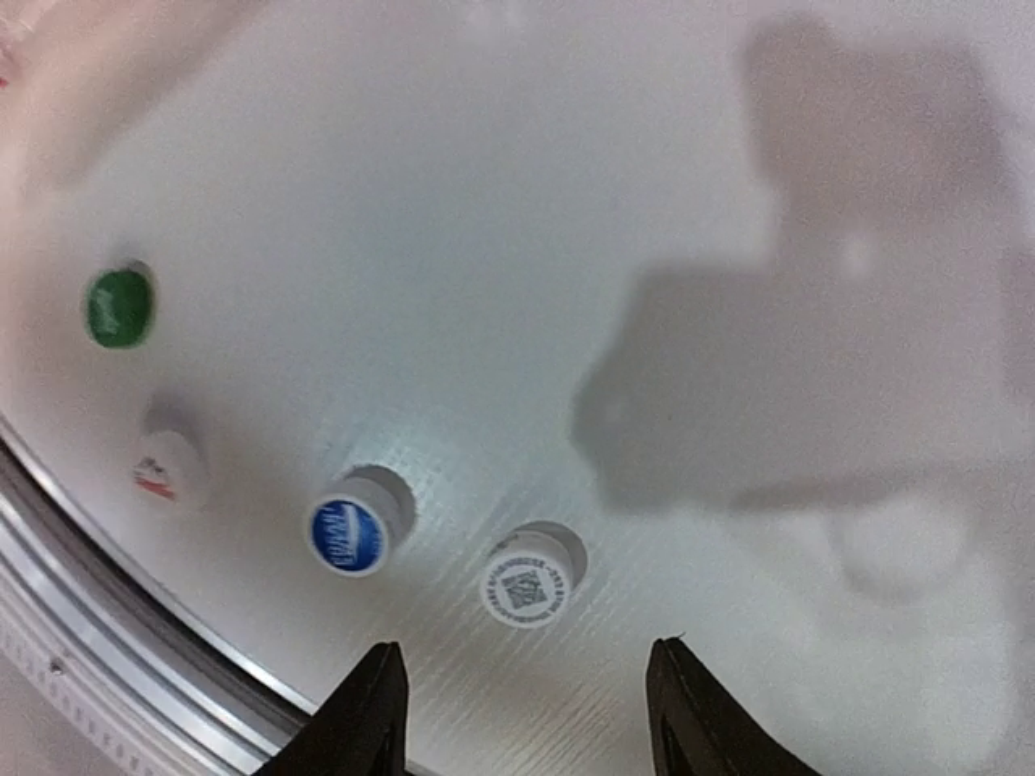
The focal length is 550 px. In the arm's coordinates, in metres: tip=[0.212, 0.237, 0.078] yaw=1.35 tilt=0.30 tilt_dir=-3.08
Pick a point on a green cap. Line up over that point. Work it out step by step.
Green cap: pixel (118, 309)
Spot straight below the gripper: (545, 513)
Gap right in the image ≈ -0.154 m
Gap up in the image ≈ 0.073 m
Image right, in the arm's axes = (cos(yaw), sin(yaw)) = (cos(1.35), sin(1.35)) = (0.219, 0.976)
Image up, in the arm's axes = (-sin(yaw), cos(yaw)) = (-0.976, 0.219)
Move = gap right * image right + gap up * image up = -0.154 * (0.219, 0.976) + 0.073 * (-0.976, 0.219) = (-0.105, -0.134) m
Target = tip + move = (0.212, 0.237) + (-0.105, -0.134) = (0.107, 0.103) m
Distance to move = sqrt((-0.105)^2 + (-0.134)^2) = 0.170 m
Lined up before the move (within 0.02 m)? 0.170 >= 0.02, so no
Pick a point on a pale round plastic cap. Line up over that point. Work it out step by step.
Pale round plastic cap: pixel (532, 586)
Spot straight below the gripper: (545, 513)
Gap right in the image ≈ -0.004 m
Gap up in the image ≈ -0.023 m
Image right, in the arm's axes = (cos(yaw), sin(yaw)) = (cos(1.35), sin(1.35)) = (0.219, 0.976)
Image up, in the arm's axes = (-sin(yaw), cos(yaw)) = (-0.976, 0.219)
Move = gap right * image right + gap up * image up = -0.004 * (0.219, 0.976) + (-0.023) * (-0.976, 0.219) = (0.022, -0.009) m
Target = tip + move = (0.212, 0.237) + (0.022, -0.009) = (0.234, 0.228) m
Distance to move = sqrt(0.022^2 + (-0.009)^2) = 0.024 m
Lined up before the move (within 0.02 m)? 0.024 >= 0.02, so no
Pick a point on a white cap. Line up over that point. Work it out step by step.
White cap: pixel (170, 466)
Spot straight below the gripper: (545, 513)
Gap right in the image ≈ -0.133 m
Gap up in the image ≈ 0.015 m
Image right, in the arm's axes = (cos(yaw), sin(yaw)) = (cos(1.35), sin(1.35)) = (0.219, 0.976)
Image up, in the arm's axes = (-sin(yaw), cos(yaw)) = (-0.976, 0.219)
Move = gap right * image right + gap up * image up = -0.133 * (0.219, 0.976) + 0.015 * (-0.976, 0.219) = (-0.044, -0.127) m
Target = tip + move = (0.212, 0.237) + (-0.044, -0.127) = (0.168, 0.110) m
Distance to move = sqrt((-0.044)^2 + (-0.127)^2) = 0.134 m
Lined up before the move (within 0.02 m)? 0.134 >= 0.02, so no
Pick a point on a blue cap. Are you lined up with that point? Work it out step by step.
Blue cap: pixel (351, 532)
Spot straight below the gripper: (545, 513)
Gap right in the image ≈ -0.060 m
Gap up in the image ≈ -0.002 m
Image right, in the arm's axes = (cos(yaw), sin(yaw)) = (cos(1.35), sin(1.35)) = (0.219, 0.976)
Image up, in the arm's axes = (-sin(yaw), cos(yaw)) = (-0.976, 0.219)
Move = gap right * image right + gap up * image up = -0.060 * (0.219, 0.976) + (-0.002) * (-0.976, 0.219) = (-0.011, -0.059) m
Target = tip + move = (0.212, 0.237) + (-0.011, -0.059) = (0.201, 0.178) m
Distance to move = sqrt((-0.011)^2 + (-0.059)^2) = 0.060 m
Lined up (within 0.02 m)? 0.060 >= 0.02, so no
